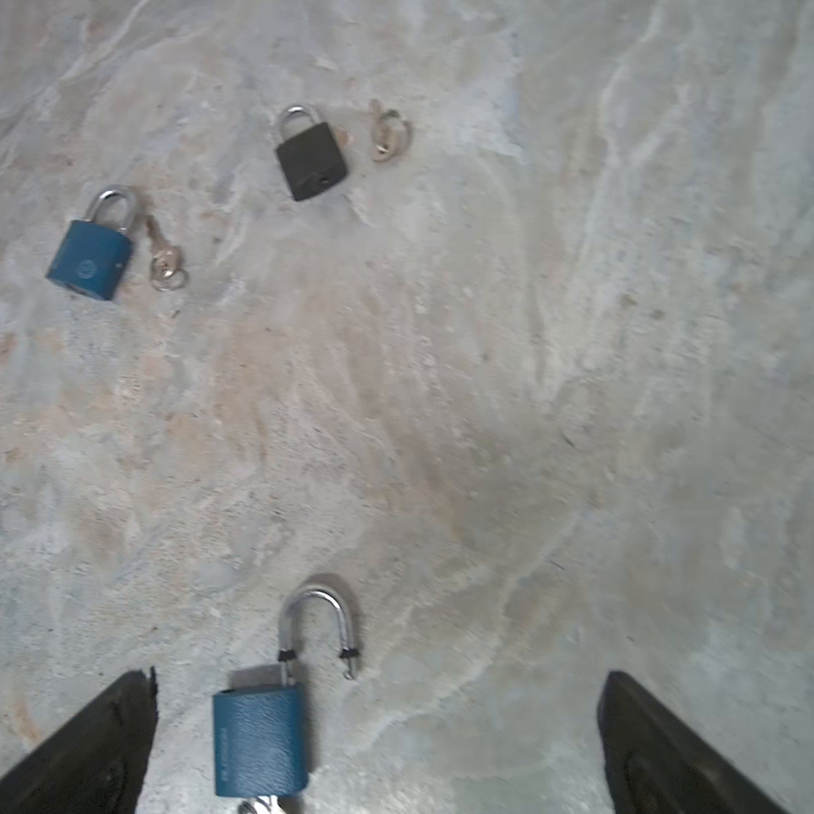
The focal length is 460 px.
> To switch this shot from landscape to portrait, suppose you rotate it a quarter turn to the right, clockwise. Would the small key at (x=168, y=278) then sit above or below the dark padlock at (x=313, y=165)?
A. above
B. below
A. above
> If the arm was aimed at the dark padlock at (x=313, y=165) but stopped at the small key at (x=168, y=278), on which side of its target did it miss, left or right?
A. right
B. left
B. left
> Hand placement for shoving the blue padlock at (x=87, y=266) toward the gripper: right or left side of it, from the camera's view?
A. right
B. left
B. left
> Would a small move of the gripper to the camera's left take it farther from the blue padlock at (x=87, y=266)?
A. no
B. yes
A. no
